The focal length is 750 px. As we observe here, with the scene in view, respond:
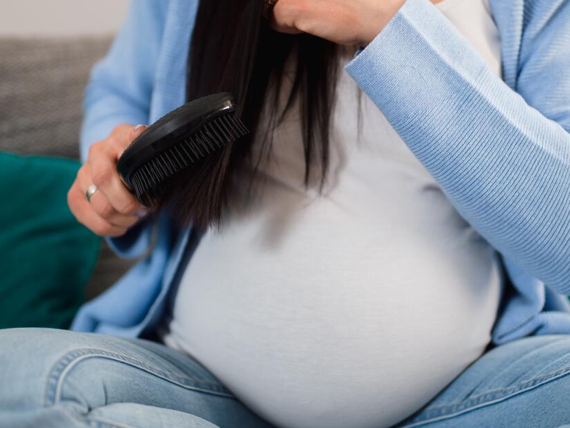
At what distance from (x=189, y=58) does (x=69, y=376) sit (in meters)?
0.33

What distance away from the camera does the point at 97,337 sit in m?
0.63

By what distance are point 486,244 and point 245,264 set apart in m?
0.24

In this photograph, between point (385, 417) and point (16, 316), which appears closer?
point (385, 417)

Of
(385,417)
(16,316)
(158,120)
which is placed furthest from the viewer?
(16,316)

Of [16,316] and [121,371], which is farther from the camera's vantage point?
[16,316]

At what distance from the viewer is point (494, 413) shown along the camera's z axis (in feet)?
2.13

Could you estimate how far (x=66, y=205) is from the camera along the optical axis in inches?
36.9

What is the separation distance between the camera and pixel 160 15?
2.71 ft

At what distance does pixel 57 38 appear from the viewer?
1.14m

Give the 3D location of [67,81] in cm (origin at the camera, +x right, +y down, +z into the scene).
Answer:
(-32, -20, 111)

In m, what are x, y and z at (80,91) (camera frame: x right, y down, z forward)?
(-0.30, -0.18, 1.12)

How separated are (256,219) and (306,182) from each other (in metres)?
0.06

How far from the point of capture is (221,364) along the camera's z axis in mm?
690

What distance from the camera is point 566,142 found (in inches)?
23.9

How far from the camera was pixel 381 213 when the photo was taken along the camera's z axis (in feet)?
2.24

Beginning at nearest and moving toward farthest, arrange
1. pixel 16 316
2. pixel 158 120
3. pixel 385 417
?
pixel 158 120
pixel 385 417
pixel 16 316

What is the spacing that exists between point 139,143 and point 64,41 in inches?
25.0

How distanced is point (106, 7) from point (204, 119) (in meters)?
0.88

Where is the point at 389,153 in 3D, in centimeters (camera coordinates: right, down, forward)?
(10, -6, 71)

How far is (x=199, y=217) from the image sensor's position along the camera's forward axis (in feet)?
2.19

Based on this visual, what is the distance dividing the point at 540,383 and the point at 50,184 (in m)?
0.63

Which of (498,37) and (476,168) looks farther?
(498,37)
